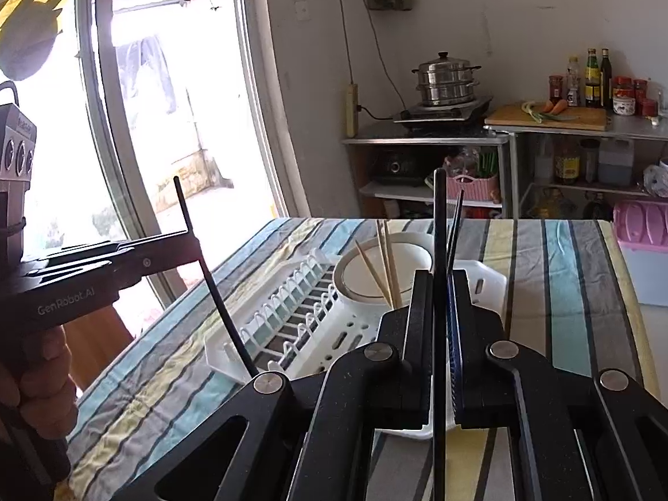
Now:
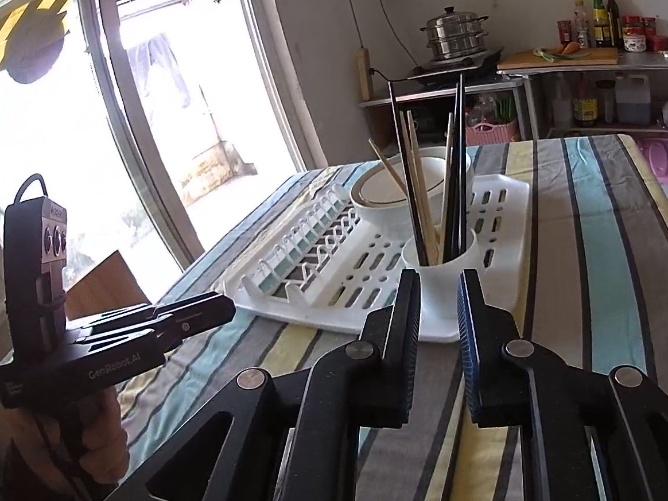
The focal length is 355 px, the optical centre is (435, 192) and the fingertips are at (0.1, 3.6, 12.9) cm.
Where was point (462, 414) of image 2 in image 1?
out of view
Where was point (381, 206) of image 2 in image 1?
[361, 300]
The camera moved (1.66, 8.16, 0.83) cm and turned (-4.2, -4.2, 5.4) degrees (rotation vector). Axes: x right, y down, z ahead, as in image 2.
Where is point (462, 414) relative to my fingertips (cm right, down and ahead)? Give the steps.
In image 1: out of view, so can't triangulate
Depth by eye ≈ 22.3 cm
Right of the camera ≈ 2.0 cm
Down from the camera ≈ 16.3 cm
Offset = (right, down, depth) - fingertips = (2.0, 16.3, 22.3) - (0.1, 3.6, 12.9) = (1.9, 12.7, 9.4) cm
Between the fingers? no
